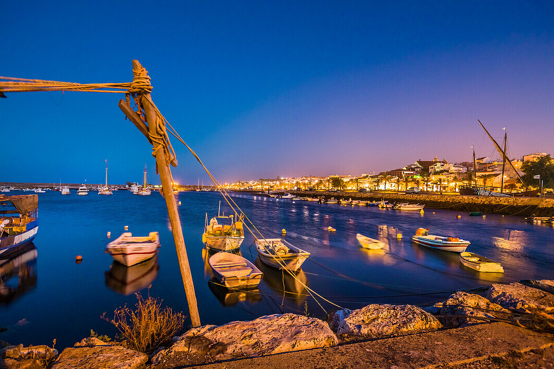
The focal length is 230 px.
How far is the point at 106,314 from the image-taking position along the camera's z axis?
28.1 feet

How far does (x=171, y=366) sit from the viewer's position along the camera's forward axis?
2678mm

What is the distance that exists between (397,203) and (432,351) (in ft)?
181

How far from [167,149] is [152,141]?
24 centimetres

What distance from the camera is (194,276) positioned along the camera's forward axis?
1213cm

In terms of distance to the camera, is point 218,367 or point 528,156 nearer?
point 218,367

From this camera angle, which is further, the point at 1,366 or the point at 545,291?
the point at 545,291

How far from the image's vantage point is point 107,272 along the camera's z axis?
1263 centimetres

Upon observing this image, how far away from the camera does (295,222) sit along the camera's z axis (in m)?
33.9

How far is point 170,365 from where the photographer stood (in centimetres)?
269

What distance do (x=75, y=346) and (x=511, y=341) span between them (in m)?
5.85

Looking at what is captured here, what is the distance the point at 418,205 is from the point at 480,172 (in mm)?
38319

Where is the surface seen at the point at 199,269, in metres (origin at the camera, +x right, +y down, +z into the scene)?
(-4.46, 4.93, 13.23)

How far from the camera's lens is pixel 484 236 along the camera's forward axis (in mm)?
22305

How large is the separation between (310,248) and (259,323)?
15120mm

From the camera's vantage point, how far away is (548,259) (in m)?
15.2

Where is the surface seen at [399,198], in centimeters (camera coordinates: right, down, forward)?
(3295, 393, 6151)

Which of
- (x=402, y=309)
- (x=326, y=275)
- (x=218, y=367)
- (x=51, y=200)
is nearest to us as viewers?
(x=218, y=367)

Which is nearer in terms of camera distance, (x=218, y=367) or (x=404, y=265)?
(x=218, y=367)

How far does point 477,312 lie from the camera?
3.97m

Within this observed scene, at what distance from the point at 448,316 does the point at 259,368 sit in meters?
3.35

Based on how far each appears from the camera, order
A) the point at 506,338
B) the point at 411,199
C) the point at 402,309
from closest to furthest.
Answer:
the point at 506,338 → the point at 402,309 → the point at 411,199

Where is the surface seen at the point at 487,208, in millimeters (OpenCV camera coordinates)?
(36880, 4382, 40039)
